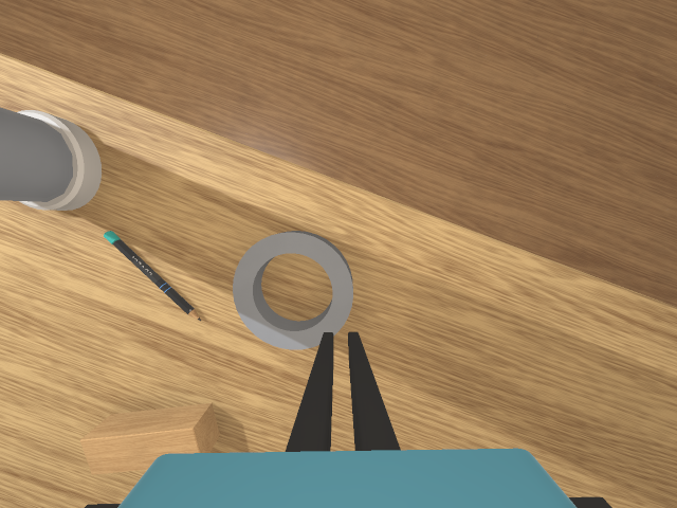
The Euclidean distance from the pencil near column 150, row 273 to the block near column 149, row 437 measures 6.5 in.
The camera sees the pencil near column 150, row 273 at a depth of 10.2 in.
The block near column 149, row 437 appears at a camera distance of 10.1 in.
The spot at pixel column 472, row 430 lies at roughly 11.0 in from the camera.
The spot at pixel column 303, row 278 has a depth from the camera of 10.3 in.
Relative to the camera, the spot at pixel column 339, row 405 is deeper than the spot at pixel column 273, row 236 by 2.0 in.
